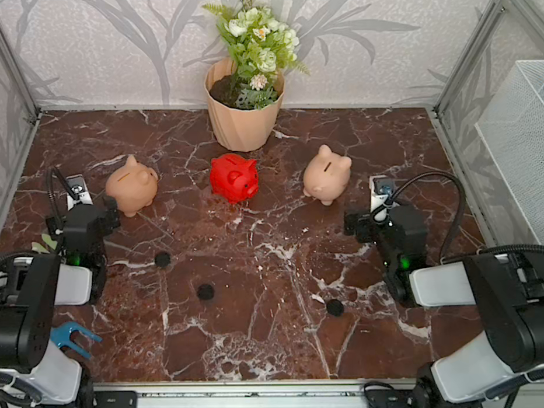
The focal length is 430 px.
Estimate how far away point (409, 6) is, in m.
1.04
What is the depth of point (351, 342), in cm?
83.2
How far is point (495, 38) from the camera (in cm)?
104.5
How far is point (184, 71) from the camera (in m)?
1.18
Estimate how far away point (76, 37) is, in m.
1.09
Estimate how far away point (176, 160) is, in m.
1.12
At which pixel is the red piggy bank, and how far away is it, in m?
(233, 178), 0.956 m
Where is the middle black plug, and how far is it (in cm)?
(205, 292), 89.9 cm
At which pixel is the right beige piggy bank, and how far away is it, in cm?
(326, 174), 97.4 cm
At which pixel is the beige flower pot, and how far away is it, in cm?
(244, 110), 98.2 cm
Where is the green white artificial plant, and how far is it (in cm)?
(257, 45), 93.2 cm
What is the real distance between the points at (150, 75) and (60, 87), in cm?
26.2
